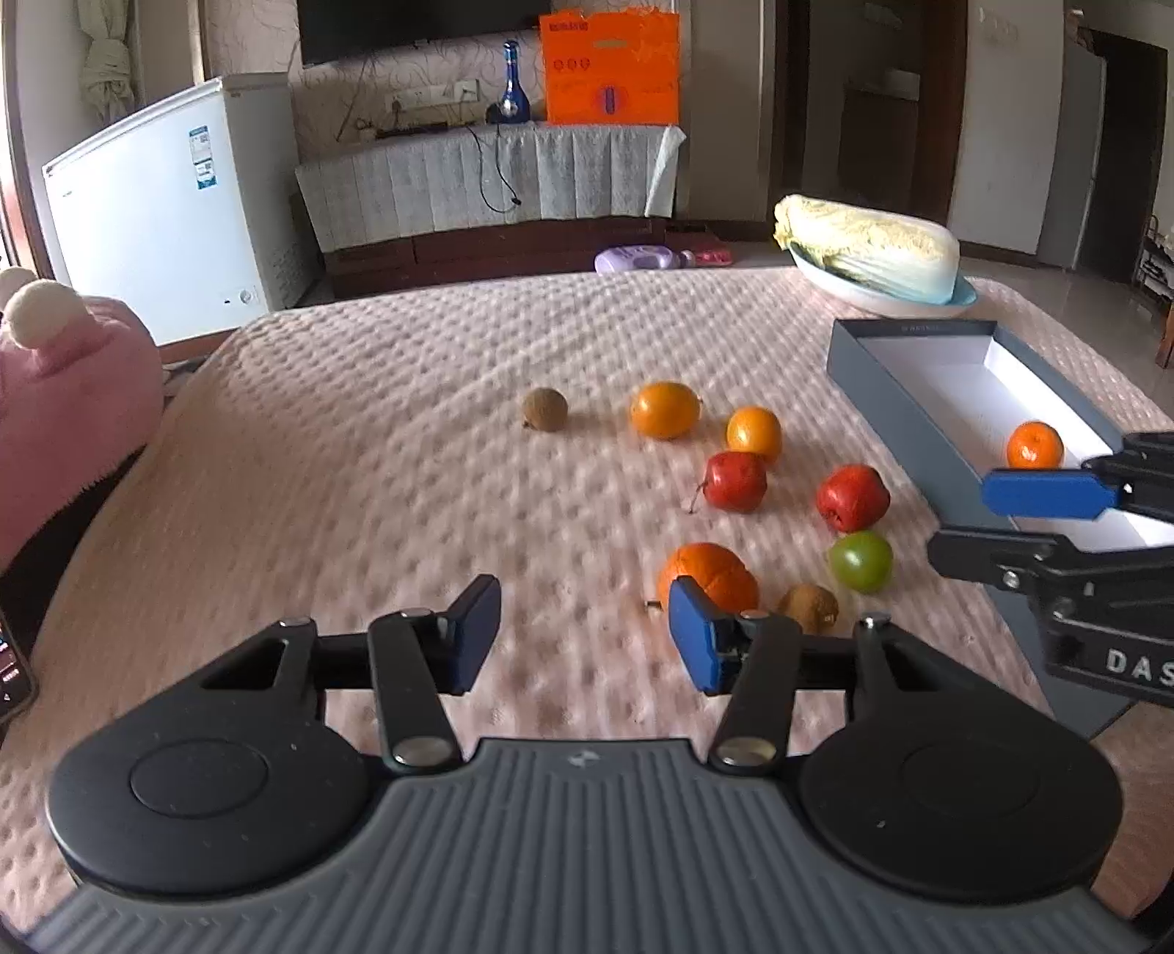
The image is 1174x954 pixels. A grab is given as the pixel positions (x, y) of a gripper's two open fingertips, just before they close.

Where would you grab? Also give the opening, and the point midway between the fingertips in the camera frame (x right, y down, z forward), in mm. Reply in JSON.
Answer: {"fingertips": [[682, 497], [776, 498]], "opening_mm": 47, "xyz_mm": [70, 18, 260]}

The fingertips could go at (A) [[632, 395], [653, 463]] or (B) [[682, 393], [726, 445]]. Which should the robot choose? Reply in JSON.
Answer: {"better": "A", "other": "slips"}

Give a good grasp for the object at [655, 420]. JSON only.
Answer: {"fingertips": [[621, 426], [708, 421]]}

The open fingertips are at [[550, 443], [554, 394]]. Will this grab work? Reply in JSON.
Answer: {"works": true}

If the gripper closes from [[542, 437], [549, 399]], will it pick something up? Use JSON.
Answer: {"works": true}

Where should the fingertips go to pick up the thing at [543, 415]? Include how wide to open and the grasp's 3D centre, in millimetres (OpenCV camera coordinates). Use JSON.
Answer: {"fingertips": [[501, 411], [593, 418]], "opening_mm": 56, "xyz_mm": [-23, -27, 320]}

